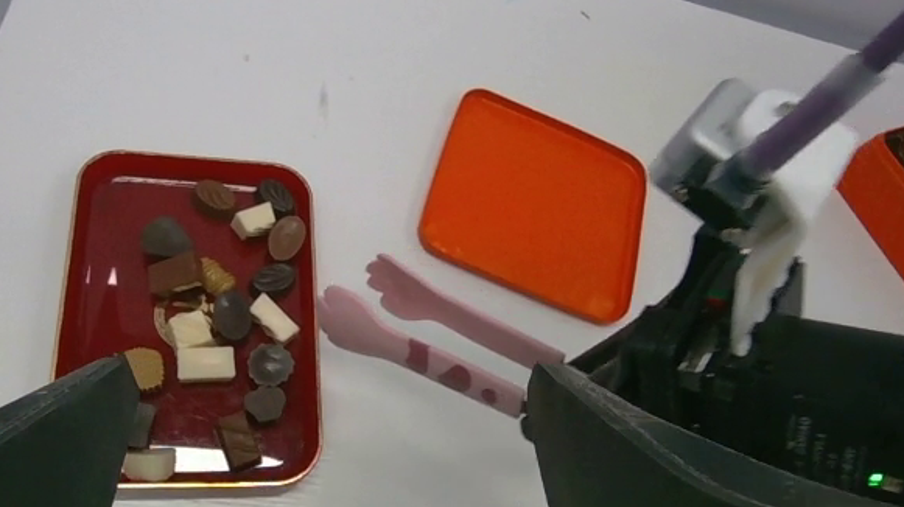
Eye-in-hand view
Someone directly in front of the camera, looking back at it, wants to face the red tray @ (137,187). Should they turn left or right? right
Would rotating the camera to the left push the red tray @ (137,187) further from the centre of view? no
